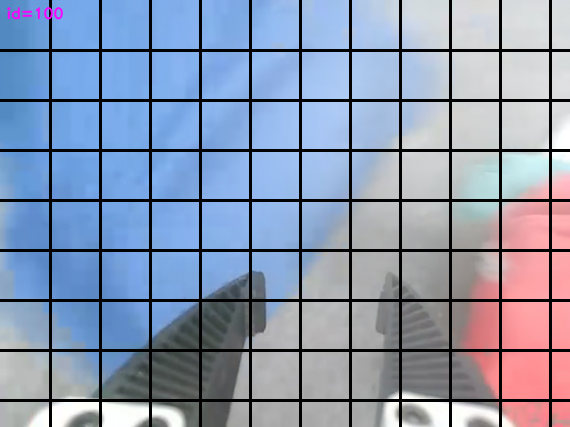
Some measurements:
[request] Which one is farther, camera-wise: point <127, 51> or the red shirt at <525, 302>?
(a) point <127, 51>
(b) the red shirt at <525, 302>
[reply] (a) point <127, 51>
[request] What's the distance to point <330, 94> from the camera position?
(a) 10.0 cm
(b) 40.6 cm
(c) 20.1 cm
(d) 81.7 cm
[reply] (c) 20.1 cm
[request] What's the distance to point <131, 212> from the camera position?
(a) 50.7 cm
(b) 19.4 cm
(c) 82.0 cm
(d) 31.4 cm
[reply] (b) 19.4 cm
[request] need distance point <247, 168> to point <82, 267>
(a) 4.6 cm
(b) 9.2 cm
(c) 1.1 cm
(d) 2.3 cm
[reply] (b) 9.2 cm
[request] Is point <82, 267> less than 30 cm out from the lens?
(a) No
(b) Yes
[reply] (b) Yes
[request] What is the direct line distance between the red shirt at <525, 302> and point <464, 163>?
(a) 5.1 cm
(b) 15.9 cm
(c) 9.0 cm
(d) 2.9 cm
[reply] (c) 9.0 cm
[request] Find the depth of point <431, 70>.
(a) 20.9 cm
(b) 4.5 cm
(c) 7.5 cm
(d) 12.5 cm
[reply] (a) 20.9 cm
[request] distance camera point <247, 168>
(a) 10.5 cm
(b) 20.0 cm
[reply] (b) 20.0 cm
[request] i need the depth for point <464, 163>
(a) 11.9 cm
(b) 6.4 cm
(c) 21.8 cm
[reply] (c) 21.8 cm
